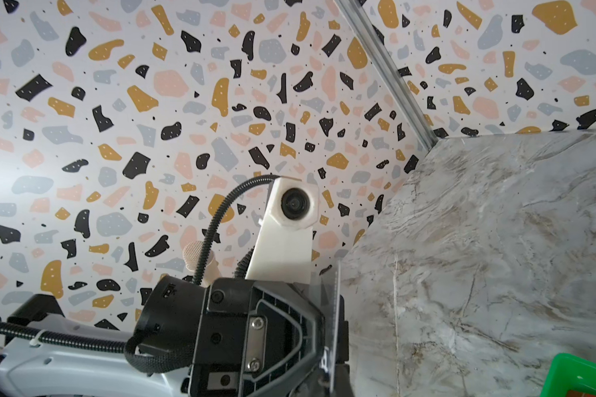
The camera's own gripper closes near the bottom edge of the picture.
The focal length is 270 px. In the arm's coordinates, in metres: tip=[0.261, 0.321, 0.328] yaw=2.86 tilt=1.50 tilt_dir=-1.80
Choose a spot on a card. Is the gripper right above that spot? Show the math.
Card: pixel (337, 305)
Going straight down, the gripper lands: below the image
Gap right in the image ≈ 0.009 m
Gap up in the image ≈ 0.024 m
Image right, in the arm's axes = (cos(yaw), sin(yaw)) = (cos(2.86), sin(2.86)) = (-0.961, 0.278)
Image up, in the arm's axes = (-sin(yaw), cos(yaw)) = (-0.278, -0.961)
Move = gap right × image right + gap up × image up = 0.009 × (-0.961, 0.278) + 0.024 × (-0.278, -0.961) = (-0.015, -0.021) m
New position = tip + move = (0.261, 0.321) + (-0.015, -0.021) = (0.246, 0.300) m
Length of the move = √((-0.015)² + (-0.021)²) = 0.026 m
Lined up (within 0.02 m)? 0.026 ≥ 0.02, so no
